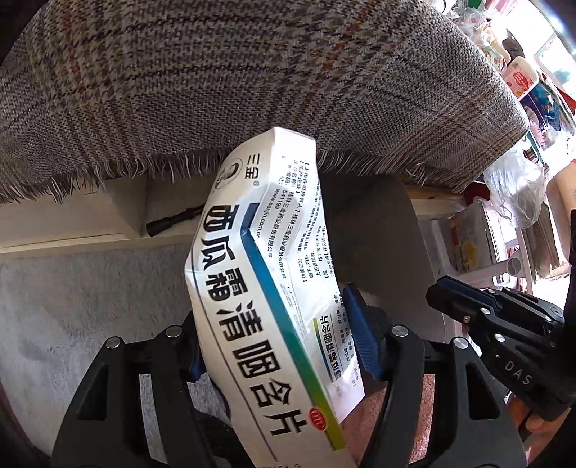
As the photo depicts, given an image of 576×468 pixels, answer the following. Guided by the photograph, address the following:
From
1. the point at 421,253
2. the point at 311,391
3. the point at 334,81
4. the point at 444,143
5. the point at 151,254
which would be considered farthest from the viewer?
the point at 151,254

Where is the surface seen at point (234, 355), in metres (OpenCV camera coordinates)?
(-0.019, 0.042, 0.067)

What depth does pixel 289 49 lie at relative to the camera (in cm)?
6.8

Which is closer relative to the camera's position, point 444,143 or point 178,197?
point 444,143

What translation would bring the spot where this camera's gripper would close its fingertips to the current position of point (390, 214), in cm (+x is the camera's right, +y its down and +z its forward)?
(10.3, -5.3, 7.7)

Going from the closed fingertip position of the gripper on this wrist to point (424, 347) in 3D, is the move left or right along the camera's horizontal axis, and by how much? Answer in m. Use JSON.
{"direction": "right", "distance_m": 0.052}

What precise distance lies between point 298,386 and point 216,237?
61 millimetres

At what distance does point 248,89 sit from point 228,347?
0.351ft

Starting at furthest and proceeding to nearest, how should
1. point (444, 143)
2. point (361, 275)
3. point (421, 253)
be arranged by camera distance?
point (361, 275) → point (421, 253) → point (444, 143)

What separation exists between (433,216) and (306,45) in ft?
1.901

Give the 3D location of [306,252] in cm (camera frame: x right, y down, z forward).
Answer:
(0.7, 0.8, 8.9)

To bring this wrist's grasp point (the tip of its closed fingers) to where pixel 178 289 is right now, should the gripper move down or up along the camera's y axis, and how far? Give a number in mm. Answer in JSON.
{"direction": "down", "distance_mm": 54}

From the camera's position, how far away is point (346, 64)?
0.078 metres

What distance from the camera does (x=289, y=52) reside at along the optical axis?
0.227 feet

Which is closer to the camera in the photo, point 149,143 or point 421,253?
point 149,143

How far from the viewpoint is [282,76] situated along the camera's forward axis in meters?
0.082

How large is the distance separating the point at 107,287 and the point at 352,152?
39.6cm

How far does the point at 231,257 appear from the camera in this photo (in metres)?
0.073

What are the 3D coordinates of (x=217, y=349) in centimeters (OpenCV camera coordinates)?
(-2.5, 4.2, 6.8)

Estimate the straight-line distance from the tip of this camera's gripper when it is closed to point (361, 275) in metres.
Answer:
0.147

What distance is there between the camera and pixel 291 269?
8.5 centimetres

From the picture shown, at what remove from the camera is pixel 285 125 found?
11.5cm

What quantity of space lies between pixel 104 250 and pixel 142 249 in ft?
0.252

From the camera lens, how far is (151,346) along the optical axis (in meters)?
0.066

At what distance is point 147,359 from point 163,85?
0.360 feet

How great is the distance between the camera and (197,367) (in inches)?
2.50

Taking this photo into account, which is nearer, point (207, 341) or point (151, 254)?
point (207, 341)
